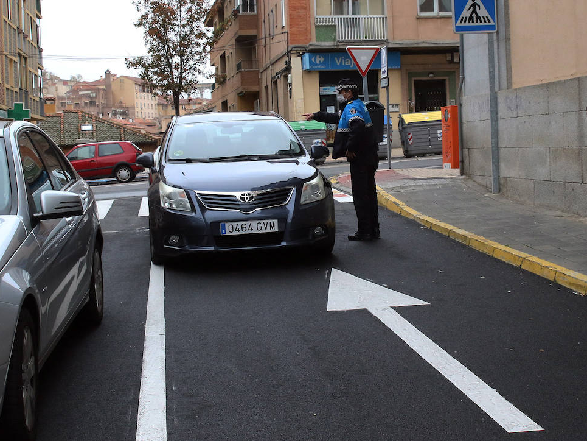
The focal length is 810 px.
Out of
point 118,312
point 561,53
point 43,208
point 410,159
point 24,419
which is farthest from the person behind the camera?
point 410,159

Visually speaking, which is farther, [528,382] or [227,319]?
[227,319]

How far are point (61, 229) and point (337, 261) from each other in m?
4.01

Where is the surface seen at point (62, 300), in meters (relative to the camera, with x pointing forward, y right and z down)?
(4.64, -1.32, 0.46)

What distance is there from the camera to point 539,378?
4.49 metres

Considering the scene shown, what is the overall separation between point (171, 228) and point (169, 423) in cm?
396

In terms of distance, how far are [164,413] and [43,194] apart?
1.31 meters

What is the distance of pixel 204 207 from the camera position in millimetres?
7663

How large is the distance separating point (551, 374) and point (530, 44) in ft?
25.4

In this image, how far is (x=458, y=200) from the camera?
12055mm

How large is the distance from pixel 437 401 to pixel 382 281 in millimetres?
3176

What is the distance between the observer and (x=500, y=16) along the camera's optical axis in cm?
1214

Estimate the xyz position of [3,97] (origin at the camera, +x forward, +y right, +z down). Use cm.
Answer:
(4092, -1455, -616)

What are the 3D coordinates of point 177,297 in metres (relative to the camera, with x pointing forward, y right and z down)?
(6.88, -0.98, 0.65)

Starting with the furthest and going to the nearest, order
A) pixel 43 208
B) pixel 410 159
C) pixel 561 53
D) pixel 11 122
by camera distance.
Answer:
1. pixel 410 159
2. pixel 561 53
3. pixel 11 122
4. pixel 43 208

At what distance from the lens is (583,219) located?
9690 mm

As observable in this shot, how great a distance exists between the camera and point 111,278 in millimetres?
7885

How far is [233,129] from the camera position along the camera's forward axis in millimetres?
9211

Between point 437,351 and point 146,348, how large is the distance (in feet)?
6.20

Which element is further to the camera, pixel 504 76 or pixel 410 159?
pixel 410 159

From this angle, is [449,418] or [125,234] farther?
[125,234]

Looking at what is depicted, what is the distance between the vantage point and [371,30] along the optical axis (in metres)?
36.1

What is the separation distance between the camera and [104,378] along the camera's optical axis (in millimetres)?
4706
